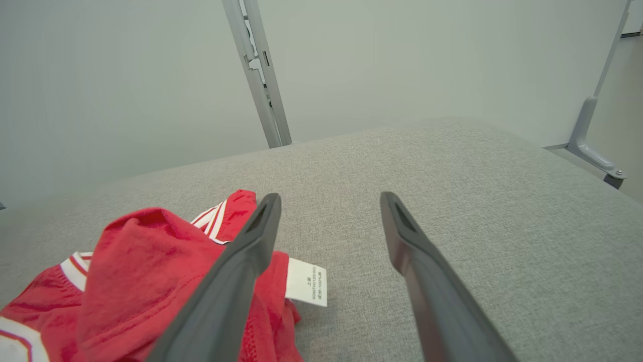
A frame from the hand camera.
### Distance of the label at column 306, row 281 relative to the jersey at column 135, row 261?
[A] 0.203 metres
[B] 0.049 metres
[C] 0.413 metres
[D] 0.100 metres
[D]

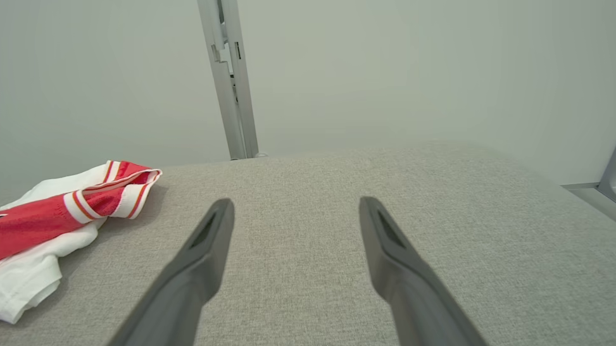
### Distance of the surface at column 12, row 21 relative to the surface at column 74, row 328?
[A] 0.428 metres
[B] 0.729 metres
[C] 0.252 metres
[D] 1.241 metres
[B]

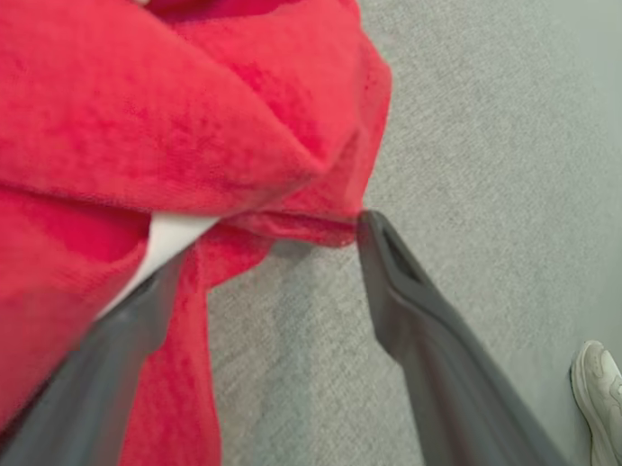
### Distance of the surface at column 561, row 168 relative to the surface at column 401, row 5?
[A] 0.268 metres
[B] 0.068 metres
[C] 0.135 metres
[C]

